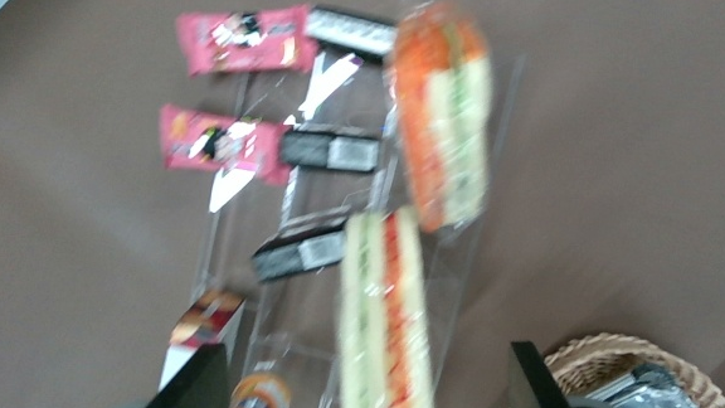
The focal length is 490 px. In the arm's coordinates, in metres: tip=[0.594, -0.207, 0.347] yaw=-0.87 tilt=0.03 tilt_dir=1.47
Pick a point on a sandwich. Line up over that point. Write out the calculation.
Sandwich: pixel (438, 124)
Spot straight below the gripper: (396, 227)
Error right in the image ≈ 0.028 m
Error up in the image ≈ 0.072 m
Image right, in the arm's axes = (cos(yaw), sin(yaw)) = (cos(-0.87), sin(-0.87)) = (0.645, -0.764)
Image up, in the arm's axes = (-sin(yaw), cos(yaw)) = (0.764, 0.645)
Move = error right × image right + error up × image up = 0.028 × (0.645, -0.764) + 0.072 × (0.764, 0.645) = (0.073, 0.025) m
Target = tip + move = (0.594, -0.207) + (0.073, 0.025) = (0.667, -0.182) m
Length of the move = √(0.073² + 0.025²) = 0.077 m
Lined up already (within 0.02 m)? 0.077 ≥ 0.02, so no
